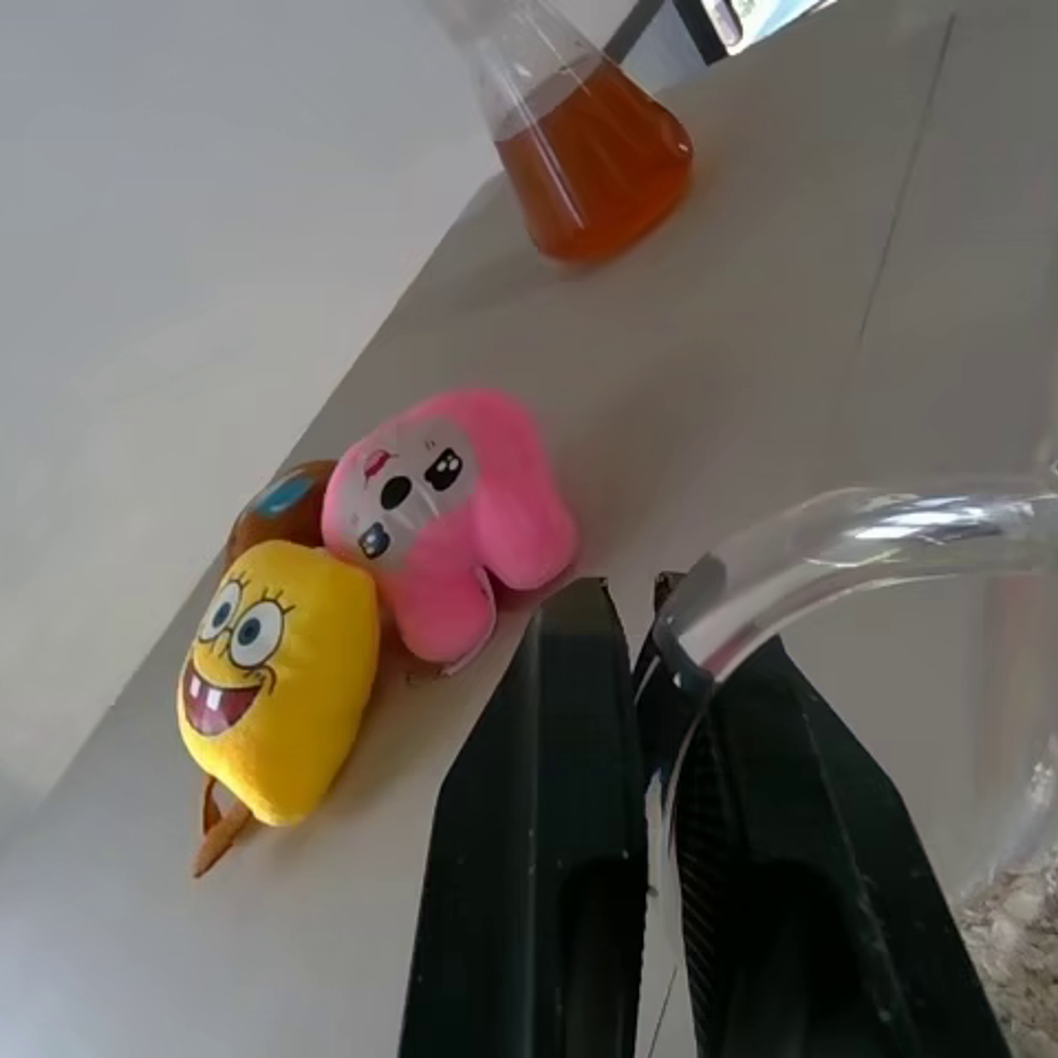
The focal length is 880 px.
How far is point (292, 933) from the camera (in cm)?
26.2
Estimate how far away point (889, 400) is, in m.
0.254
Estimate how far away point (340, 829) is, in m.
0.280
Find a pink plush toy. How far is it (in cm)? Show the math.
Position in the image: (441, 501)
Edges: (377, 578), (541, 450)
Apparent size = √((541 - 377)² + (578 - 450)²) = 208 px
Physical size ≈ 7.1 cm
Depth = focal length × physical size / apparent size = 880 × 7.1 / 208 = 30.0 cm
